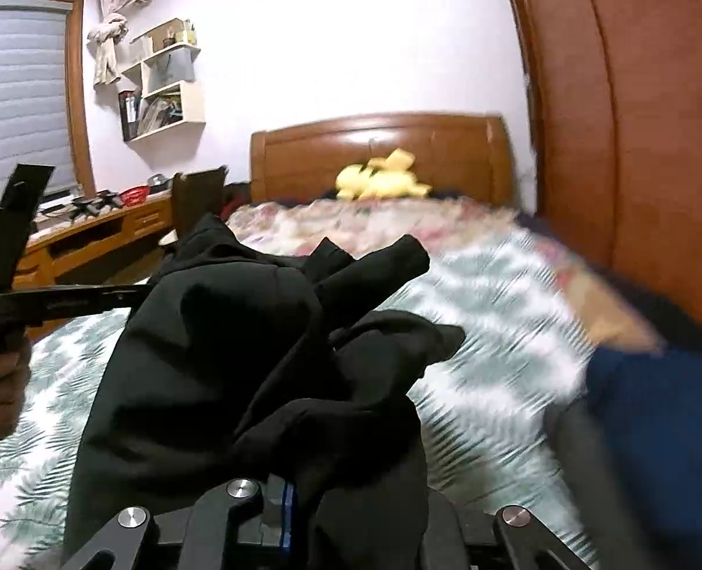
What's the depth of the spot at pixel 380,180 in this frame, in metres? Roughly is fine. ~1.75 metres
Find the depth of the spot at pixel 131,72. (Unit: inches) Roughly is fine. ~66 inches
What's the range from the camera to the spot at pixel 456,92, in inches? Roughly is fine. ~66 inches
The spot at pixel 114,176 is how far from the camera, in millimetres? ~1720 millimetres
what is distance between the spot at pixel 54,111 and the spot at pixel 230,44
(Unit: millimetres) ~1076 millimetres
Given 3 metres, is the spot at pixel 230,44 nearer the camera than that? yes
